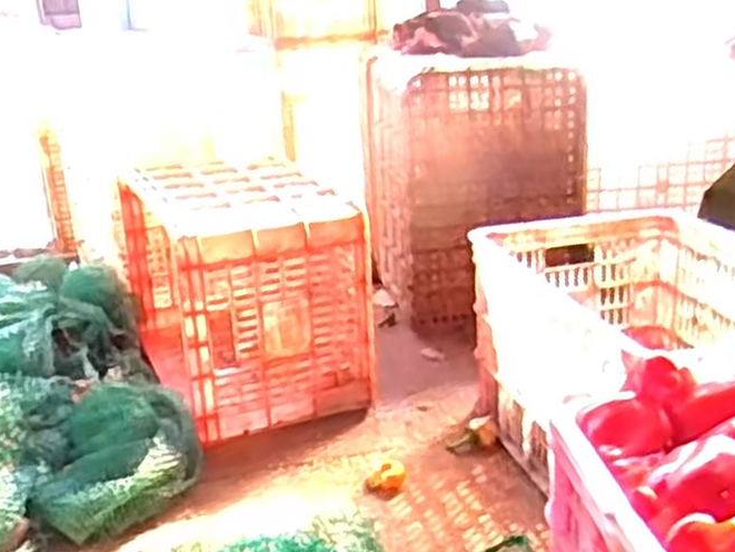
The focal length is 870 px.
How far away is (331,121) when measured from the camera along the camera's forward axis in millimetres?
2368

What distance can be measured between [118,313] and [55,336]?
0.276 metres

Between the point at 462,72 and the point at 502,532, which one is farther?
the point at 462,72

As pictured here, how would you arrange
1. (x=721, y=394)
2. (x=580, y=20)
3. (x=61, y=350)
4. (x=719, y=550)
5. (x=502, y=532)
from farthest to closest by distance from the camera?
(x=580, y=20) → (x=61, y=350) → (x=502, y=532) → (x=721, y=394) → (x=719, y=550)

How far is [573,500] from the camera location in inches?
28.77

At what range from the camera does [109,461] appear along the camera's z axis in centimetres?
117.8

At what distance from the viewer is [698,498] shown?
59.7 cm

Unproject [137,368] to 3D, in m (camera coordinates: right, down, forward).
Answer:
(-0.410, 0.166, 1.583)

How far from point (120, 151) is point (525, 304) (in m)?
1.321

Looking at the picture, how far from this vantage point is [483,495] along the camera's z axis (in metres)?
1.181

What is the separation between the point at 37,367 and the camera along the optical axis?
1409 millimetres

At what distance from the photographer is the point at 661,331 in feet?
4.832

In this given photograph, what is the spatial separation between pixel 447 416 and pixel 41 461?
60.2 cm

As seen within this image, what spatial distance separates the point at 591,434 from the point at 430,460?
566 millimetres

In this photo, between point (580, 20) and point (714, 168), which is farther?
point (580, 20)

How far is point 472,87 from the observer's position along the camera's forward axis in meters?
1.647

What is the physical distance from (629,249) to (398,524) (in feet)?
2.068

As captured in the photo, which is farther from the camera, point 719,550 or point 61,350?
point 61,350

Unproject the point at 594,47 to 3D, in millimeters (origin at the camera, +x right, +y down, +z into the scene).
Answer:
(533, -537, 2032)

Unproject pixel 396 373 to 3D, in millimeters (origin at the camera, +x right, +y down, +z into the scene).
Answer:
(53, 179, 1608)

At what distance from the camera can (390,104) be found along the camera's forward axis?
5.737 feet

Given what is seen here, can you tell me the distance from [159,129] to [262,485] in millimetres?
1312

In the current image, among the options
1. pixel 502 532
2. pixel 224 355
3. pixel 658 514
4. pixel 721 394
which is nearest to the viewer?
pixel 658 514
